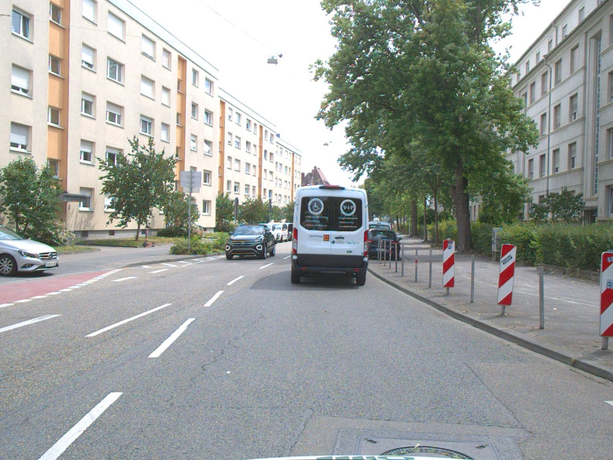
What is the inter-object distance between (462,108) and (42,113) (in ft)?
72.4

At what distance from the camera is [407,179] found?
43.2 m

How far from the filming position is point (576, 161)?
128ft

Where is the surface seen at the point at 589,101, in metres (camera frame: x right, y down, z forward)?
(17.47, -7.54, 37.40)

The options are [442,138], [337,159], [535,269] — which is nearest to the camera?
[535,269]

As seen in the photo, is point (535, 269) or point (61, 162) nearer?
point (535, 269)

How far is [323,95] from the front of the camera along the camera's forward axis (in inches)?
1413

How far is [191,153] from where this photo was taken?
5584 centimetres

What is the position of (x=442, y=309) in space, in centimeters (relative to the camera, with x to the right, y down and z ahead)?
(263, 146, 1184)

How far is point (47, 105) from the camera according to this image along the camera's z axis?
112ft

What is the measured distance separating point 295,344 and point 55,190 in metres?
26.0

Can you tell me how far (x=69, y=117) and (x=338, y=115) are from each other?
15.6m

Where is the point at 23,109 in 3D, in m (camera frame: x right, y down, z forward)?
(-14.41, -5.85, 32.13)

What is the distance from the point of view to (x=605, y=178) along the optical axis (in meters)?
33.9

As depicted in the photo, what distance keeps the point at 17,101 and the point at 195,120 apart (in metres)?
25.6

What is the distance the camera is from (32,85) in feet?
108

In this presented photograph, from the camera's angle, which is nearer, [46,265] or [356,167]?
[46,265]

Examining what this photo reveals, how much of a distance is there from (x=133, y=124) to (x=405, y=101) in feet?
74.0

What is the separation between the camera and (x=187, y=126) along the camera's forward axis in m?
54.8

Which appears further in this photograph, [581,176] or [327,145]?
[327,145]

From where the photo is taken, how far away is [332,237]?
15.4m

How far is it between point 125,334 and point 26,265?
11.6 meters

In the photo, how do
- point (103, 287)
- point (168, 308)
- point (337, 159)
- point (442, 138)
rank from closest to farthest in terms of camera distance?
1. point (168, 308)
2. point (103, 287)
3. point (442, 138)
4. point (337, 159)
